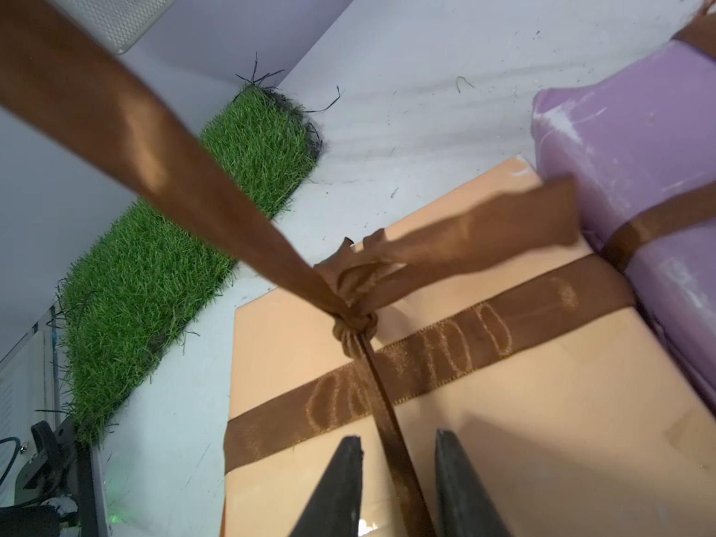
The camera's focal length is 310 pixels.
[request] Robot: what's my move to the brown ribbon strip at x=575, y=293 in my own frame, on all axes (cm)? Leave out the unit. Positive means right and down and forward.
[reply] [+5.9, -3.6, +2.8]
